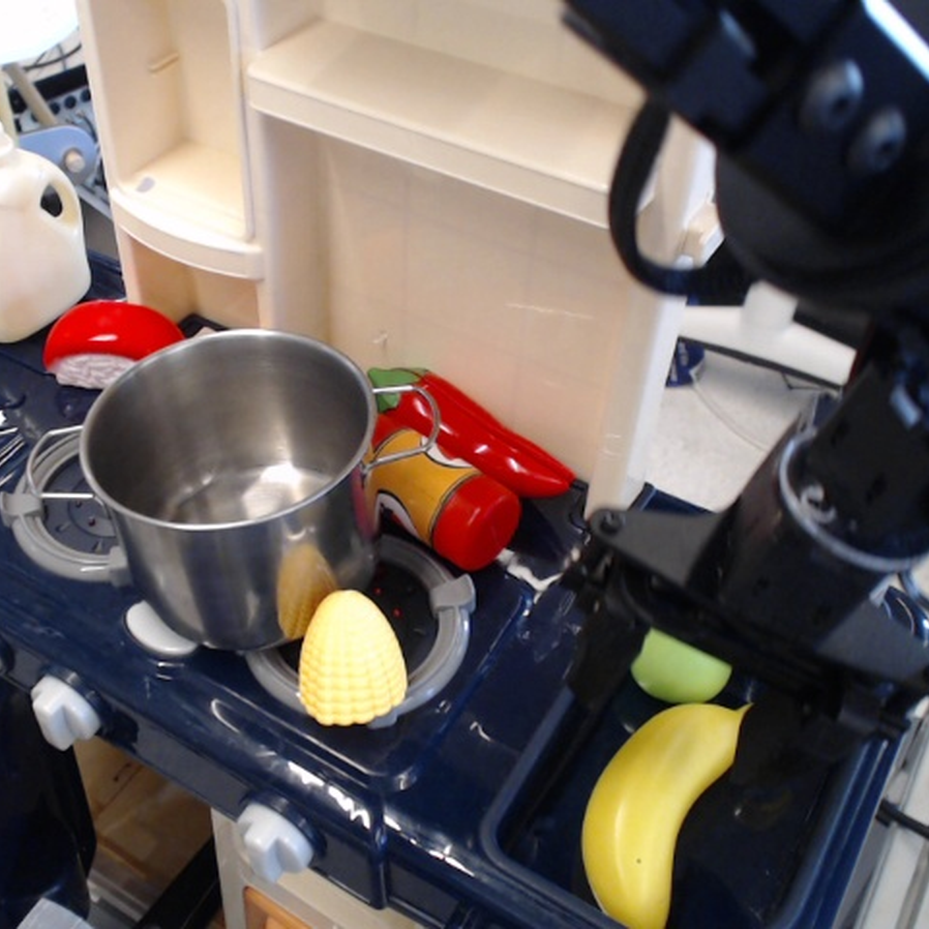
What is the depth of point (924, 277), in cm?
16.5
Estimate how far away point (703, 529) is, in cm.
32.0
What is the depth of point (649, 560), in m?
0.31
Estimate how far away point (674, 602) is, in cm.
32.5
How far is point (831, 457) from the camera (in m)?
0.27
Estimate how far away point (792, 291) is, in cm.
17.5
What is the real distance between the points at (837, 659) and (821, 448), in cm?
6.4
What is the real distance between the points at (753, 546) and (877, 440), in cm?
4.6
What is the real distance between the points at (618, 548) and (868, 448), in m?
0.07
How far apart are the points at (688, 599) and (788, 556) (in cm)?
4.8
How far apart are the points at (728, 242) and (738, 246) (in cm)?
0.2
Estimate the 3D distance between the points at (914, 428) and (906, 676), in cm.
8.8
